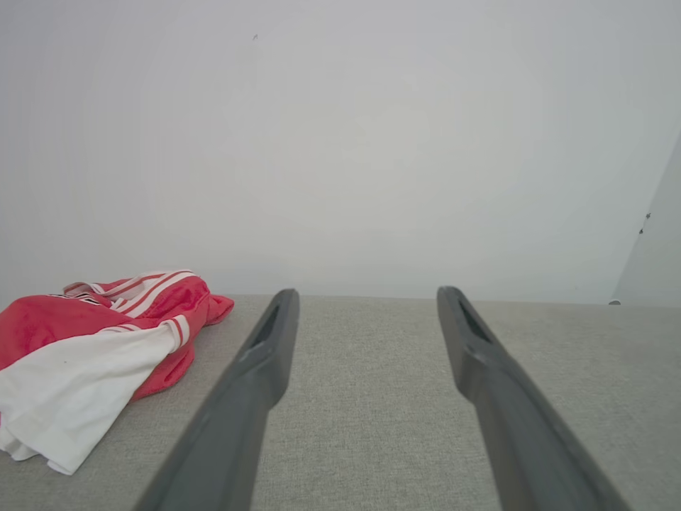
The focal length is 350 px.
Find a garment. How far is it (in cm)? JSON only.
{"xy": [32, 392], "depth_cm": 23.8}
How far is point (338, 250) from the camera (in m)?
0.627
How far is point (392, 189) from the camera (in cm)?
60.1
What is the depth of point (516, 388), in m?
0.066
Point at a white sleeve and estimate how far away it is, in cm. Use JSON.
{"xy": [60, 394], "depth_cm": 24.2}
